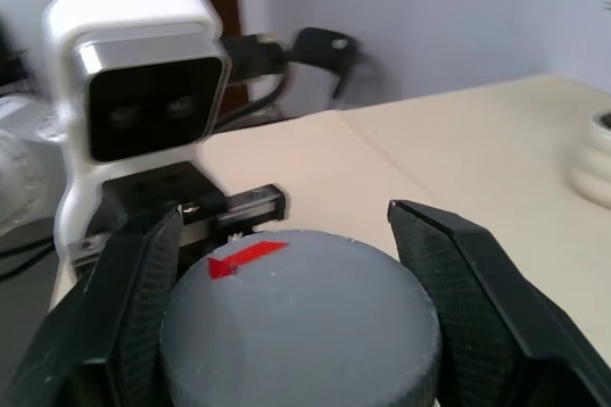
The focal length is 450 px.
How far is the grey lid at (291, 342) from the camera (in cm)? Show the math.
Actual size ≈ 4.5 cm
Opposite edges: (159, 342), (440, 342)
Size in pixels = 440 - 159 = 281 px
Depth = focal length * actual size / size in pixels = 450 * 4.5 / 281 = 7.2 cm
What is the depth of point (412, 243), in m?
0.092
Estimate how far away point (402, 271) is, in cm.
8.4
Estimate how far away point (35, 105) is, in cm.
23.0
